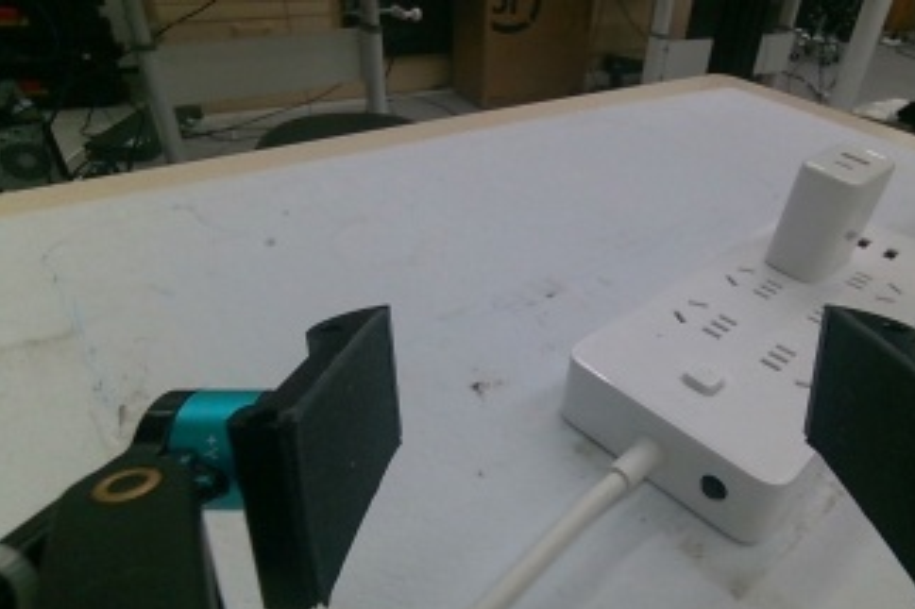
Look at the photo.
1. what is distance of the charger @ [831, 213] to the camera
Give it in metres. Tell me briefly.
The charger @ [831, 213] has a depth from the camera of 0.264 m.
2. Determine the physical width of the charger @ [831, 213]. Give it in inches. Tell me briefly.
To grasp the charger @ [831, 213], the gripper must open about 1.4 in.
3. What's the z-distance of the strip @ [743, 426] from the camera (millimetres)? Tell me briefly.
Seen from the camera, the strip @ [743, 426] lies at a depth of 199 mm.
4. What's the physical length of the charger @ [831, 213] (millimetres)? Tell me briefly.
Along its longest axis, the charger @ [831, 213] measures 64 mm.
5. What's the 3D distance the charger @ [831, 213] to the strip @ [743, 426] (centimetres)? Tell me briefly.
The straight-line distance between the charger @ [831, 213] and the strip @ [743, 426] is 12.0 cm.
